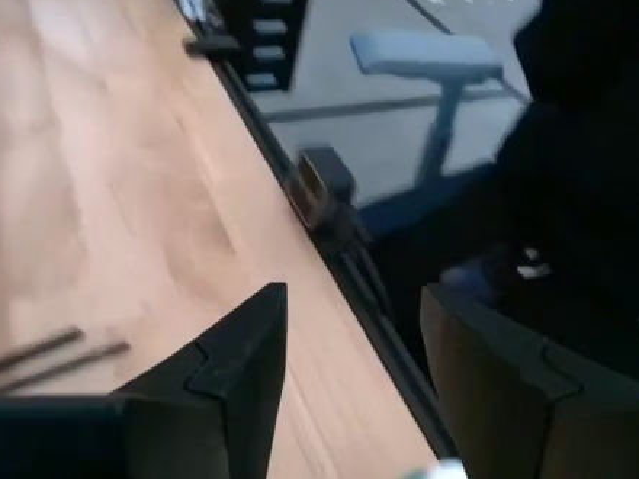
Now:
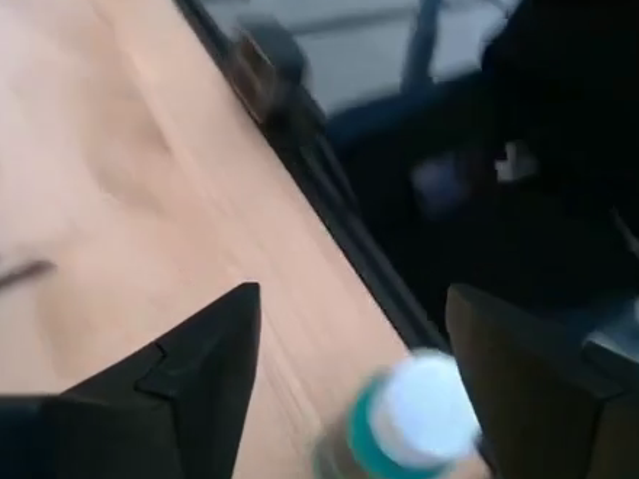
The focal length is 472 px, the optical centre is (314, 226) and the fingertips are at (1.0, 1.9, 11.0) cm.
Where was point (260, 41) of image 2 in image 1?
[317, 164]
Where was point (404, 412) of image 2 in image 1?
out of view
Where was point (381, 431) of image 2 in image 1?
out of view
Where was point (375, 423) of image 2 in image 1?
out of view
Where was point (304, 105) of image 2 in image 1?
[349, 219]
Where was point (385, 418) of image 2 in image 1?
out of view
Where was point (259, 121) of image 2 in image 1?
[307, 226]
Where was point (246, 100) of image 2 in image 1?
[297, 207]
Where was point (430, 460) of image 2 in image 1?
out of view
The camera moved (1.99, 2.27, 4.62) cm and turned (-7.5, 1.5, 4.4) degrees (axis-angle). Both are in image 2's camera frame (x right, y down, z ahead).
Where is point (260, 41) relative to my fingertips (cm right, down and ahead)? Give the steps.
Match in image 1: (317, 164)
Lens distortion: small
With the camera's turn undone = (317, 164) rotated by (7.5, -1.5, -4.4) degrees = (297, 100)
Shift in y = 100 − 41 = 59 px
Pixels from centre = 100 − 226 = -126 px
Depth = (focal length × move down − pixels from centre × move ahead) ÷ shift = (472 × 2.27 − (-126) × 4.62) ÷ 59 = (1071.44 − (-582.12)) ÷ 59 = 1653.56 ÷ 59 = 28.0 cm
Right of the camera = (x − centre x) × depth ÷ focal length = (260 − 314) × 28.0 ÷ 472 = -3.2 cm
Down from the camera = (y − centre y) × depth ÷ focal length = (41 − 226) × 28.0 ÷ 472 = -11.0 cm
From the fingertips = (right, down, depth) − fingertips = (-3.2, -11.0, 28.0) − (1.0, 1.9, 11.0) = (-4.2, -12.9, 17.0) cm
Between the fingers? no
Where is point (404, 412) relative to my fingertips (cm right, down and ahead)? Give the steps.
Match in image 1: out of view, so can't triangulate
Estimated depth ≈ 12.9 cm
Right of the camera = (x − centre x) × depth ÷ focal length = (404 − 314) × 12.9 ÷ 472 = 2.5 cm
Down from the camera = (y − centre y) × depth ÷ focal length = (412 − 226) × 12.9 ÷ 472 = 5.1 cm
From the fingertips = (right, down, depth) − fingertips = (2.5, 5.1, 12.9) − (1.0, 1.9, 11.0) = (1.5, 3.2, 1.9) cm
Between the fingers? no
